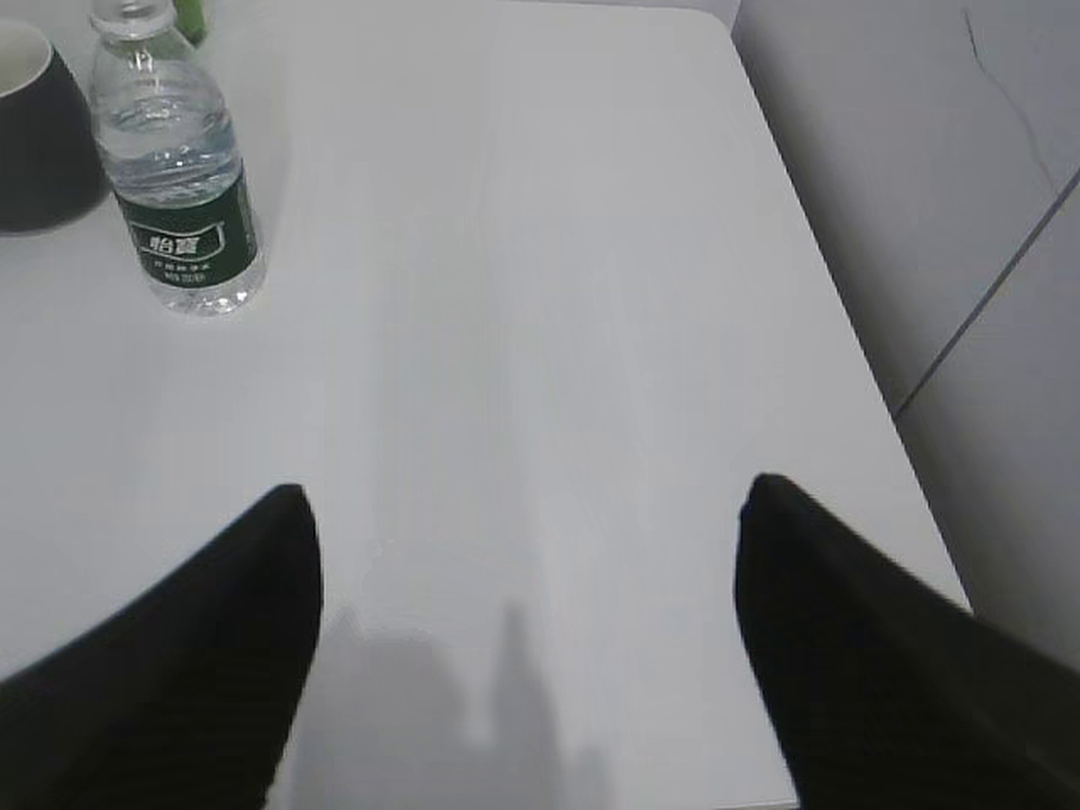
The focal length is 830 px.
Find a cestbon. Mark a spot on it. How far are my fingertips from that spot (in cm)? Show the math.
Where the fingertips would meet: pixel (535, 548), depth ≈ 12.1 cm
Cestbon: pixel (172, 162), depth ≈ 34.6 cm
Forward = object depth − fingertip depth = 34.6 − 12.1 = 22.5 cm
Right of the fingertips ≈ -15.3 cm
Down from the fingertips ≈ -11.3 cm
Total distance = √(forward² + right² + down²) = √(22.5² + (-15.3)² + (-11.3)²) = 29.5 cm
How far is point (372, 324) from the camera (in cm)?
42.6
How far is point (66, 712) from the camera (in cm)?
6.7
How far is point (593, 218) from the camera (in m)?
0.49
